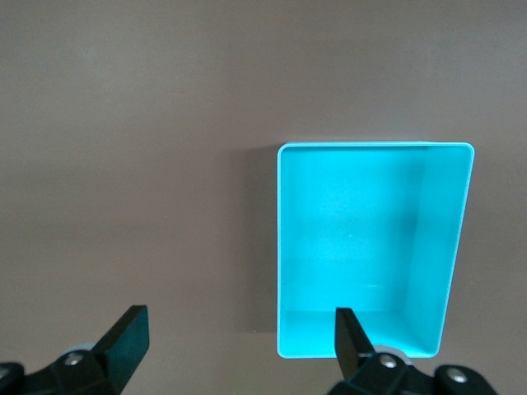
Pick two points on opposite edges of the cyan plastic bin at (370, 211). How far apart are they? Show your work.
Actual span ≈ 26.0 cm
Opposite edges: (278, 249), (456, 249)
Span in pixels = 456 - 278 = 178 px
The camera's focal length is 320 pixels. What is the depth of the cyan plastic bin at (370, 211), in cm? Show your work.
Distance from the camera = focal length · actual span / span in pixels = 320 · 26.0 / 178 = 46.7 cm
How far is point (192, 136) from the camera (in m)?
0.49
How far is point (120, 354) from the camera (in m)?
0.12
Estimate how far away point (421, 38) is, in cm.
44.9
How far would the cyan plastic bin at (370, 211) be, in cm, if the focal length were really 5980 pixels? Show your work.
Distance from the camera = focal length · actual span / span in pixels = 5980 · 26.0 / 178 = 873.5 cm
